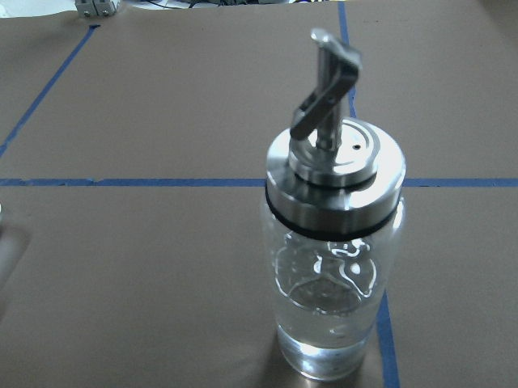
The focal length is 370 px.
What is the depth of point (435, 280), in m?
0.279
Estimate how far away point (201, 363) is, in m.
0.252
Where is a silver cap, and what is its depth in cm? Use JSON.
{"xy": [335, 169], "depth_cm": 12.6}
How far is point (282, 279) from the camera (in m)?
0.164
